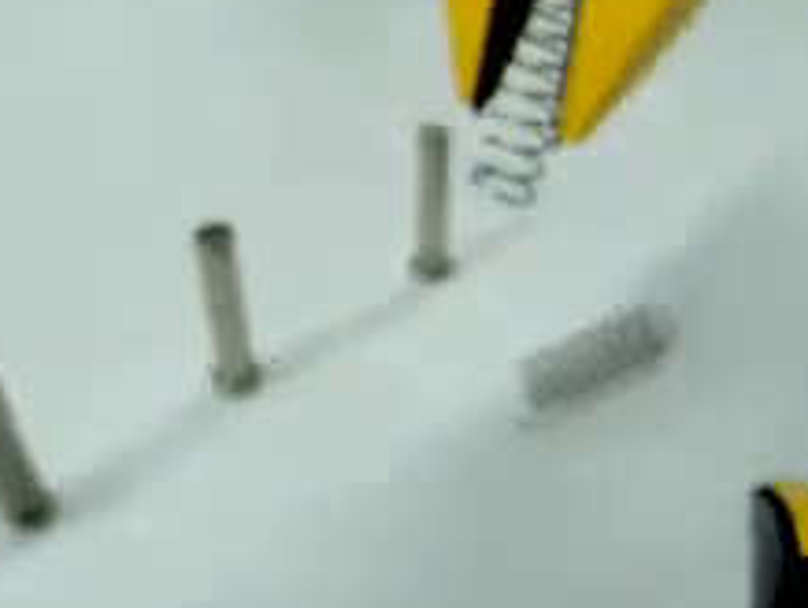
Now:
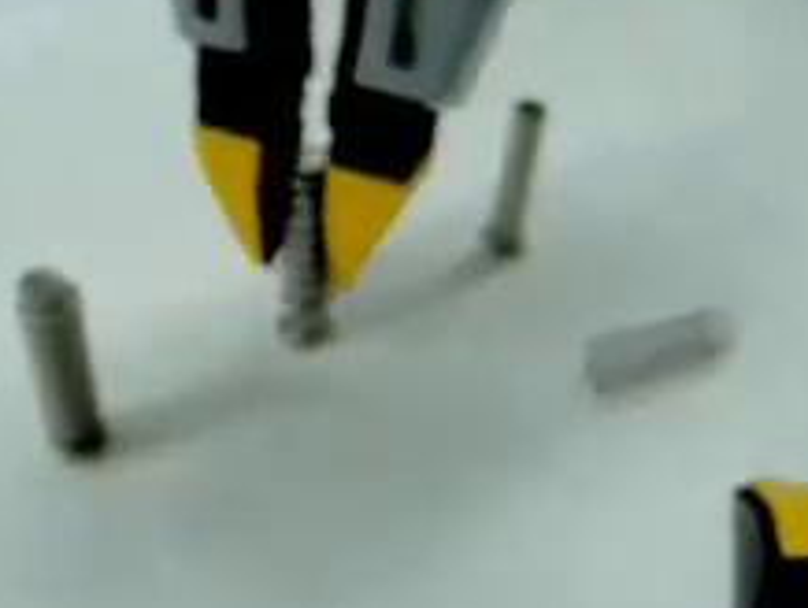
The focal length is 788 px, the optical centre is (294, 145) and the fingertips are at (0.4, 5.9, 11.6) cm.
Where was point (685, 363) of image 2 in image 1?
[626, 367]
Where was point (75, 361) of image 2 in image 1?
[6, 437]
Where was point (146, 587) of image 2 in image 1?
out of view
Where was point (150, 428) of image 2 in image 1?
[90, 492]
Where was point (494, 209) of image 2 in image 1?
[414, 235]
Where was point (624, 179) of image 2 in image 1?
[549, 187]
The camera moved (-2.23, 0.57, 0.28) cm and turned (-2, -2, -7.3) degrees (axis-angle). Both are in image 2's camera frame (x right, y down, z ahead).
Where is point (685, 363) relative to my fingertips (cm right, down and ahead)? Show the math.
Same point in image 1: (626, 367)
Lens distortion: too large to triangulate
Estimated depth ≈ 22.6 cm
Right of the camera ≈ 12.6 cm
Down from the camera ≈ 7.1 cm
Offset = (right, down, depth) - fingertips = (12.6, 7.1, 22.6) - (0.4, 5.9, 11.6) = (12.2, 1.2, 11.0) cm
Between the fingers? no
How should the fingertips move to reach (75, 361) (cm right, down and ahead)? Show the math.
Same point in image 1: (6, 437)
Lens distortion: too large to triangulate
Estimated depth ≈ 18.1 cm
Right of the camera ≈ -5.3 cm
Down from the camera ≈ 5.2 cm
Offset = (right, down, depth) - fingertips = (-5.3, 5.2, 18.1) - (0.4, 5.9, 11.6) = (-5.7, -0.7, 6.5) cm
Between the fingers? no
